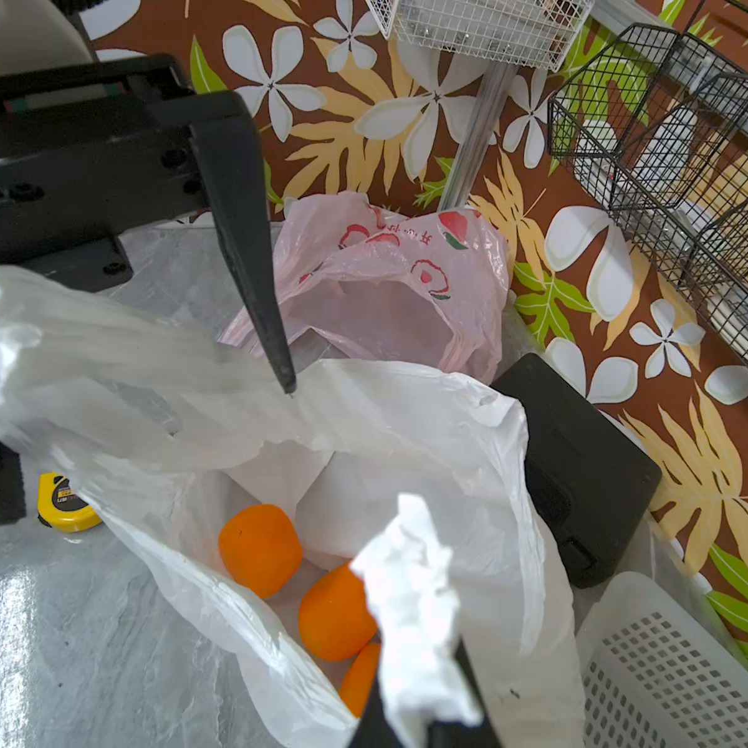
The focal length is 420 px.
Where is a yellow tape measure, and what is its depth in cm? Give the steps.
Pixel: (66, 512)
Endpoints: (39, 483), (80, 531)
Span in the image = √((80 - 39)² + (531 - 483)²) = 63 px
Actual span ≈ 5.5 cm
Distance = focal length × actual span / span in the image = 420 × 5.5 / 63 = 36.7 cm
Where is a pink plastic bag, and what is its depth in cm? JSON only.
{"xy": [344, 278], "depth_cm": 50.7}
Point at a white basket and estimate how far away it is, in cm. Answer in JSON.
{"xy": [523, 32], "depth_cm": 51.4}
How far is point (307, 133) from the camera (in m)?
0.665
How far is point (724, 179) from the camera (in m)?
0.459
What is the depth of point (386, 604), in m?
0.086
